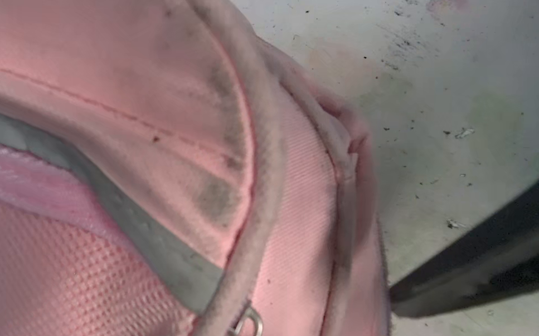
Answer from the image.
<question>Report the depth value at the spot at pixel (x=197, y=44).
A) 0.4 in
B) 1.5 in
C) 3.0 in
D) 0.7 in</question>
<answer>C</answer>
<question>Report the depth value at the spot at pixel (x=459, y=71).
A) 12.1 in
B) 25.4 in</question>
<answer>A</answer>
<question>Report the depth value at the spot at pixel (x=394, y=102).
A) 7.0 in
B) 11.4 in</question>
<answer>B</answer>
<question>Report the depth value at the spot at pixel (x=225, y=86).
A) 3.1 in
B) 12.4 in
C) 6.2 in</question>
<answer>A</answer>
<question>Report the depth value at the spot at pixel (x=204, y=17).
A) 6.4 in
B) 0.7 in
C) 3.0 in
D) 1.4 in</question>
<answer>C</answer>
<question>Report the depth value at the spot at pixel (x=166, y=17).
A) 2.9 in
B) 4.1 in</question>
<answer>A</answer>
